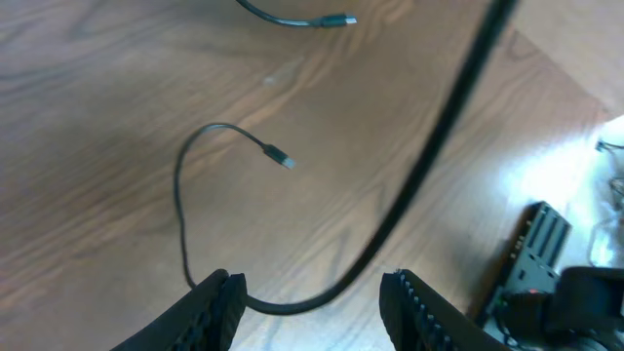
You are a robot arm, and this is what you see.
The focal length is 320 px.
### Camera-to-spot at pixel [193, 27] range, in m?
approx. 0.455m

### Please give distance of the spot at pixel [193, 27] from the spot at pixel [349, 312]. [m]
approx. 0.442m

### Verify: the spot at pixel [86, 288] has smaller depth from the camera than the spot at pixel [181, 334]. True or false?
false

